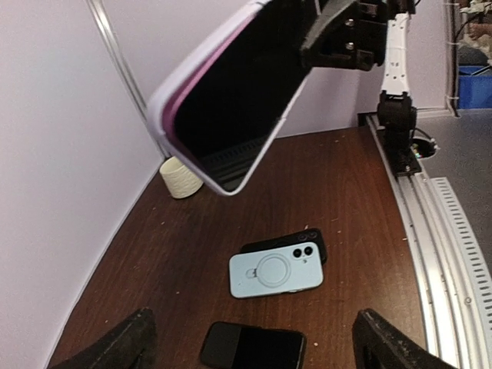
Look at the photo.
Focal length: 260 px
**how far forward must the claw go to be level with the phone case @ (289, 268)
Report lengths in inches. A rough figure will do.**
10 inches.

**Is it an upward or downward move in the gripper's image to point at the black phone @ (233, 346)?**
Down.

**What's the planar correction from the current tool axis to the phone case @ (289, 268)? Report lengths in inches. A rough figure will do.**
2 inches right, 7 inches down.

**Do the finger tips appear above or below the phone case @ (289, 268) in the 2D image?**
Below.

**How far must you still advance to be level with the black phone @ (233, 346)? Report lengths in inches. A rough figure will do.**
6 inches.

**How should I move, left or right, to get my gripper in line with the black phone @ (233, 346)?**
Left.

